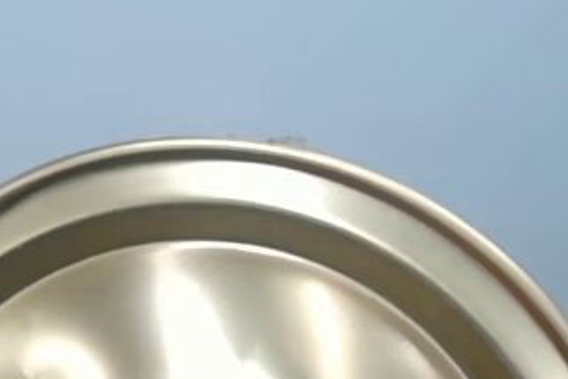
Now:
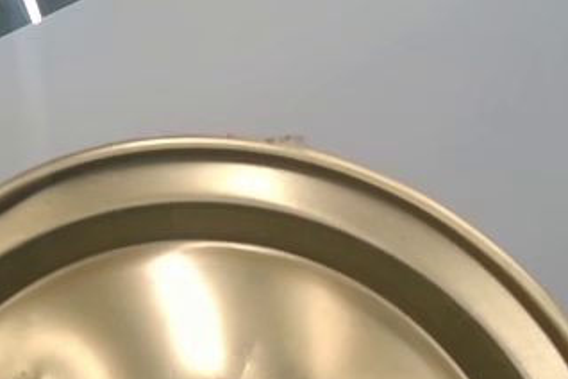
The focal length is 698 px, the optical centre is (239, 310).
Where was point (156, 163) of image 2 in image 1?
moved
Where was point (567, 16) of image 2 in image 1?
out of view
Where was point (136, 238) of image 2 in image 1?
moved
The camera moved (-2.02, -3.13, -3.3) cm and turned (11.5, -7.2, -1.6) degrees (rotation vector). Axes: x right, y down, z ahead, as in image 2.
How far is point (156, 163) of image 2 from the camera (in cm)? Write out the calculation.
Match in image 1: it moved, so can't triangulate
Depth ≈ 13.6 cm
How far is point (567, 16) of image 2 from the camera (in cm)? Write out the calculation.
Match in image 1: out of view, so can't triangulate
Depth ≈ 28.6 cm
